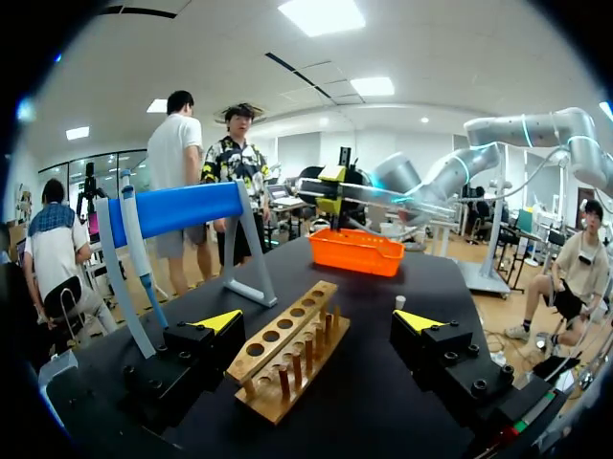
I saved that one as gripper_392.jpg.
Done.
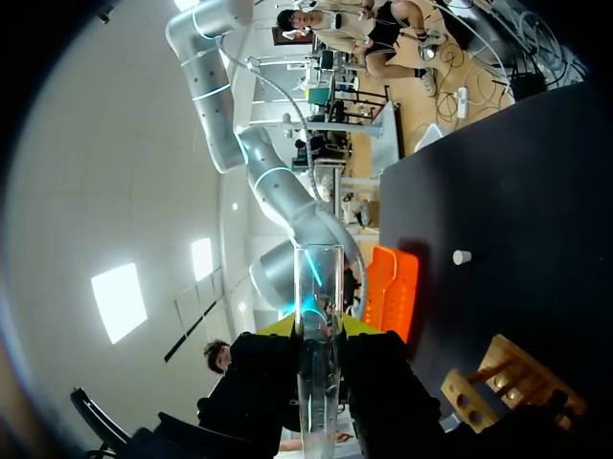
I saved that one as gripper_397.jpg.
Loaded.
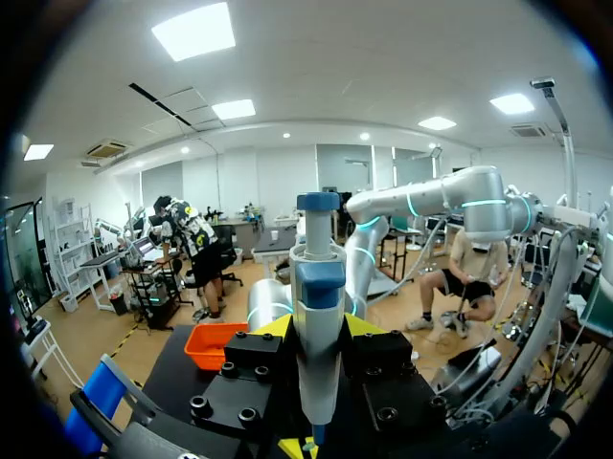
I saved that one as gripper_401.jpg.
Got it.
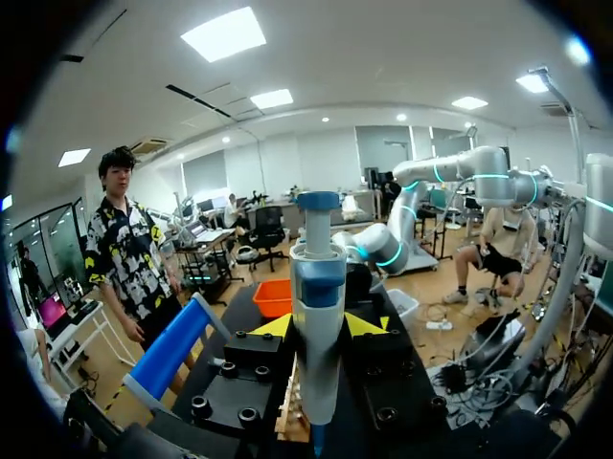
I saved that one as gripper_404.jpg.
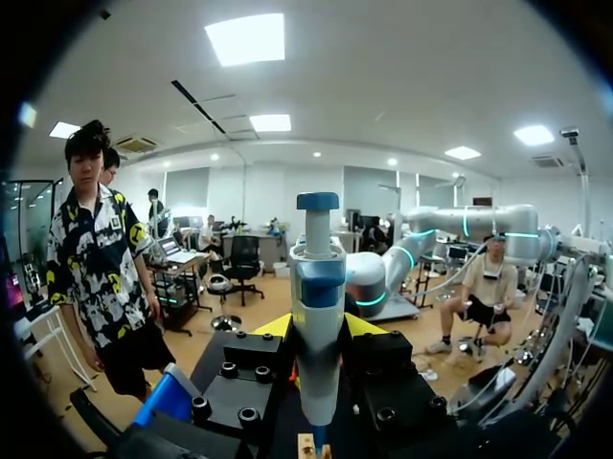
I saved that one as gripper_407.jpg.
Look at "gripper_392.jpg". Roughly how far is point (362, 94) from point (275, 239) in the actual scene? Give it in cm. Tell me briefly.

Close to 284 cm.

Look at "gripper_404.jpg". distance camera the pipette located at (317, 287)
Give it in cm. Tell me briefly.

8 cm or so.

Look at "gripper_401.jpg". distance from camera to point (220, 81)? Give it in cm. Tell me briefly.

Close to 158 cm.

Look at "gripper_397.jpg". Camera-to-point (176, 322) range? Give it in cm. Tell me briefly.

Estimated at 193 cm.

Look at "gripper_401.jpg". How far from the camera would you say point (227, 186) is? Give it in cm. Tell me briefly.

About 477 cm from the camera.

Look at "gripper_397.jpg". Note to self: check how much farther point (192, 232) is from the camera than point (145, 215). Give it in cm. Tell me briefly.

105 cm farther.

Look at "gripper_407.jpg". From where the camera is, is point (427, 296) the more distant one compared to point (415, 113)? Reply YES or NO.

YES

